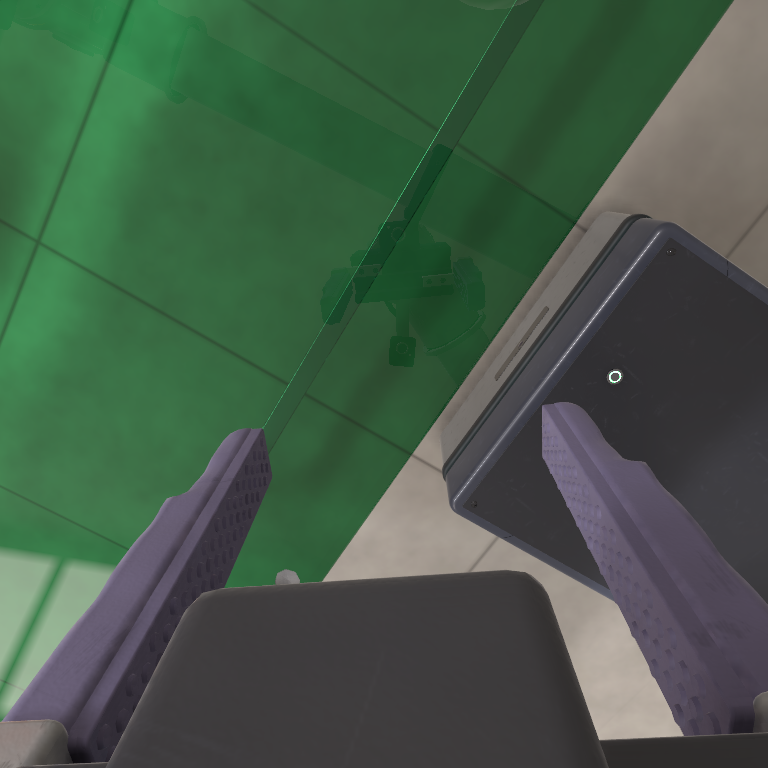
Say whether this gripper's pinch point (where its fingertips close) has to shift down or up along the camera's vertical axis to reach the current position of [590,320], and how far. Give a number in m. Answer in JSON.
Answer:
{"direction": "up", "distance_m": 0.098}

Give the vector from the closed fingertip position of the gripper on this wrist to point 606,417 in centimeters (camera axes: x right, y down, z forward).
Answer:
(29.5, 2.8, 59.5)

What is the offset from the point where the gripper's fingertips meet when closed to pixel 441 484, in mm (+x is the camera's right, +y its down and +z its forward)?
(106, 179, 932)

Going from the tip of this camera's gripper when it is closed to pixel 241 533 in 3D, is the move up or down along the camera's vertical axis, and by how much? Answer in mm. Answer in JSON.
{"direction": "down", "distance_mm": 20}

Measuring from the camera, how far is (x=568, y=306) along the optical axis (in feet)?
2.641

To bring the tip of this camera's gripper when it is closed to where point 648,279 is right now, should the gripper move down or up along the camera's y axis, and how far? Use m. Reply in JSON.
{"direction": "up", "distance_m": 0.146}

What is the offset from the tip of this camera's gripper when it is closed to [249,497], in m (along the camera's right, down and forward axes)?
(-0.041, 0.012, -0.021)

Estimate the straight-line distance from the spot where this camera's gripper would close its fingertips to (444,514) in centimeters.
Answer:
99.2

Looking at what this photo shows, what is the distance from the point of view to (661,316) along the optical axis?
714 millimetres

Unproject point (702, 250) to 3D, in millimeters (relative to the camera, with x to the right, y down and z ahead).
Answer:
(387, -162, 686)

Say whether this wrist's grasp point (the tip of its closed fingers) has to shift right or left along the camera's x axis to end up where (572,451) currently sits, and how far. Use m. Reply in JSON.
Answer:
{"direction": "right", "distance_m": 0.039}

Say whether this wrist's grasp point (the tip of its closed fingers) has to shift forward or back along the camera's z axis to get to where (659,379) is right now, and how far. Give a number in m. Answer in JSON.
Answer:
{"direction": "forward", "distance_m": 0.575}

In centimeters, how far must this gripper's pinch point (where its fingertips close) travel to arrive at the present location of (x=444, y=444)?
81.8

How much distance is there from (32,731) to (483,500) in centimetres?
77.3

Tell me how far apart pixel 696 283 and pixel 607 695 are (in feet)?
3.312

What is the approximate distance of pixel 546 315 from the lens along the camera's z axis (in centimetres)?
86.0

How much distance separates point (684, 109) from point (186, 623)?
1046 mm

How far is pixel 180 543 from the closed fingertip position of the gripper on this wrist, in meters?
0.073

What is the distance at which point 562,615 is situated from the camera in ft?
3.931

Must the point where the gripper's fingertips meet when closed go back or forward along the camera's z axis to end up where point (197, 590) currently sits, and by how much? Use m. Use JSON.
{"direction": "back", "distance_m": 0.058}
